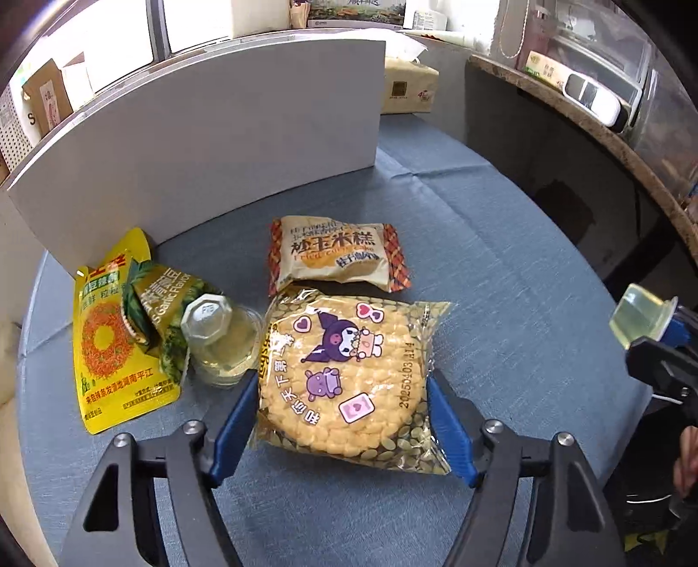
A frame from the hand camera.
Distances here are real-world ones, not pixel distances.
Measure the straight-line distance from the spot at pixel (296, 192) to the spot at pixel (312, 265).
roughly 3.7 inches
What's the straight distance from the spot at pixel (337, 145) over to the spot at pixel (211, 394)?
Around 7.6 inches.
From the camera, how far is the spot at pixel (296, 192)?
Approximately 7.8 inches.
Can you see whether the spot at pixel (382, 274) or the spot at pixel (408, 360) is farther from the camera?
The spot at pixel (382, 274).
Find the depth of the spot at pixel (312, 265).
It's 5.4 inches away.
